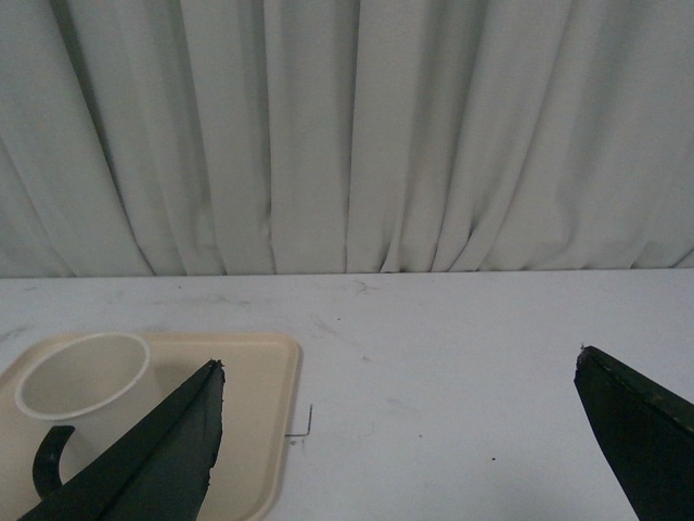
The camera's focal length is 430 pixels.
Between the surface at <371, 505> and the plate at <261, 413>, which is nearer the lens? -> the surface at <371, 505>
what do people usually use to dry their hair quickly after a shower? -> a hair dryer
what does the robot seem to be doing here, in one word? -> grasping
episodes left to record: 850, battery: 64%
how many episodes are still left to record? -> 850 episodes
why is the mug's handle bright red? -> it isn't, the handle is black
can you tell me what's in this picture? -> a white mug with a dark handle sits on a beige tray on a white table, with pale curtains behind and two dark gripper fingers in front.
